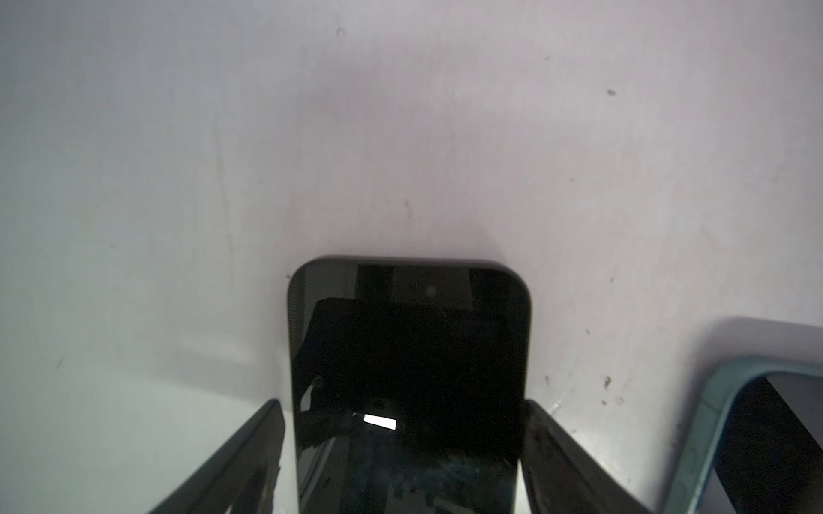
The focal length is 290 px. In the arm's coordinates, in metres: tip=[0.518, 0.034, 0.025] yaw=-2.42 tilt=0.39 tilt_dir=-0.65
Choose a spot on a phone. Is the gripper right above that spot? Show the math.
Phone: pixel (409, 334)
Spot straight below the gripper: (401, 420)
Gap right in the picture: about 0.003 m
Gap up in the picture: about 0.028 m
Picture right, in the arm's axes = (cos(yaw), sin(yaw)) = (cos(-2.42), sin(-2.42)) = (-0.751, -0.661)
Picture up, in the arm's axes = (-sin(yaw), cos(yaw)) = (0.661, -0.751)
Move = gap right * picture right + gap up * picture up = 0.003 * (-0.751, -0.661) + 0.028 * (0.661, -0.751) = (0.016, -0.023) m
New position = tip + move = (0.518, 0.034) + (0.016, -0.023) = (0.534, 0.011) m
Distance to move = sqrt(0.016^2 + (-0.023)^2) = 0.028 m
Lined up (within 0.02 m)? 0.028 >= 0.02, so no
